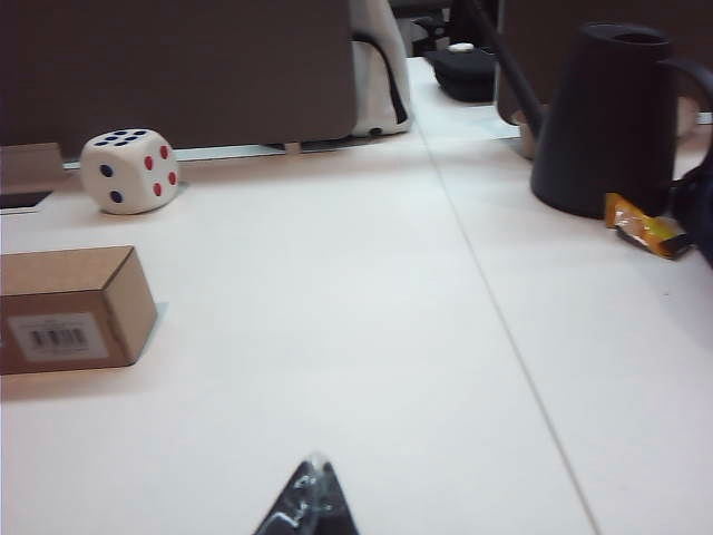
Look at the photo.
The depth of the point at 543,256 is forty-six centimetres.
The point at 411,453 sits twenty-nine centimetres from the camera.
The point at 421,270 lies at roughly forty-six centimetres from the camera.
